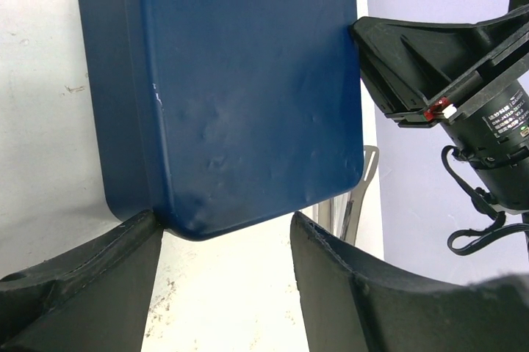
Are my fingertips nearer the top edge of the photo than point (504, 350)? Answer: yes
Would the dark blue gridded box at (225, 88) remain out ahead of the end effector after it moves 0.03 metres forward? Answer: yes
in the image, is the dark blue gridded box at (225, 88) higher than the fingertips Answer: yes
